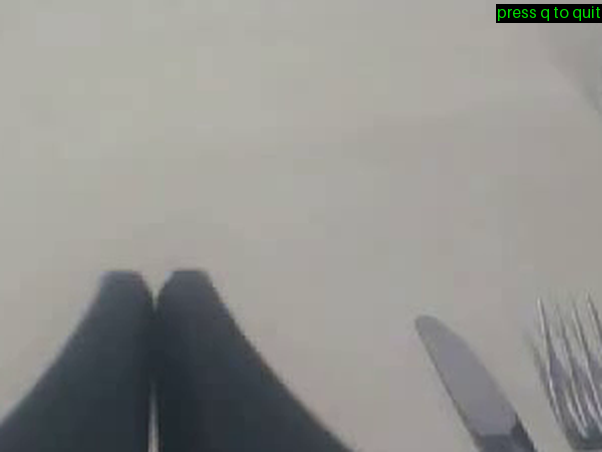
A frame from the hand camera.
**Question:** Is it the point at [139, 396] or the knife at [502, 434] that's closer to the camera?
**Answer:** point at [139, 396]

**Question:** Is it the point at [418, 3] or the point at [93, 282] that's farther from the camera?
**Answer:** point at [418, 3]

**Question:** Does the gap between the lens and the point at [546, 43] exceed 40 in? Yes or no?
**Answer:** No

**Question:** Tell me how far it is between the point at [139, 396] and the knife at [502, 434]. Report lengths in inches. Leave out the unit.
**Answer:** 11.6

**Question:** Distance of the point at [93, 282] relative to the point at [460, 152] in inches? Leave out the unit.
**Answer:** 7.5

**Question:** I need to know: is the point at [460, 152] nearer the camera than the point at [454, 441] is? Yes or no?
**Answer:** No

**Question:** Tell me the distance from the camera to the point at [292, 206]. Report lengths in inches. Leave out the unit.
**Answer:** 17.8

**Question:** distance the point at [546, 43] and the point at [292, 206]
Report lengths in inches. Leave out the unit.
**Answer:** 8.0

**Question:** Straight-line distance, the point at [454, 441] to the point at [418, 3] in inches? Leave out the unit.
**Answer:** 12.5

